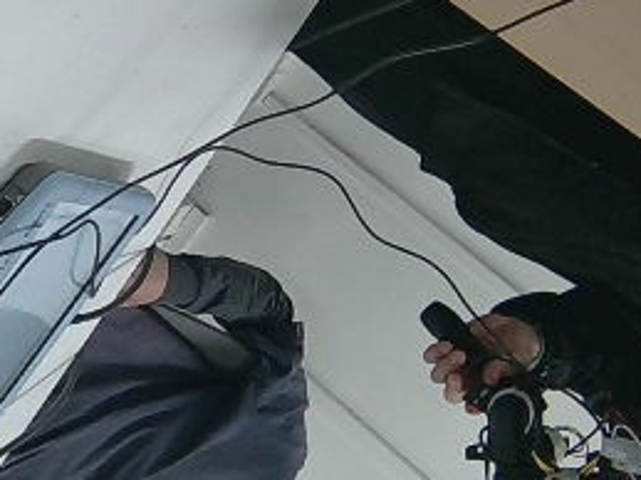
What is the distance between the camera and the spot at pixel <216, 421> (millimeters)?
about 1659 mm
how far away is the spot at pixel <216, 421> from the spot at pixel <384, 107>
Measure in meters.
about 0.575 m
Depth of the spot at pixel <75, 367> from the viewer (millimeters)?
about 1521 mm
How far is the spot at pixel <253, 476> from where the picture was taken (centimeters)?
about 171.4 cm
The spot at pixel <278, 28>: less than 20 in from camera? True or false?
false
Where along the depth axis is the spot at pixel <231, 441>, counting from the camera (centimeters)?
about 168.1 cm
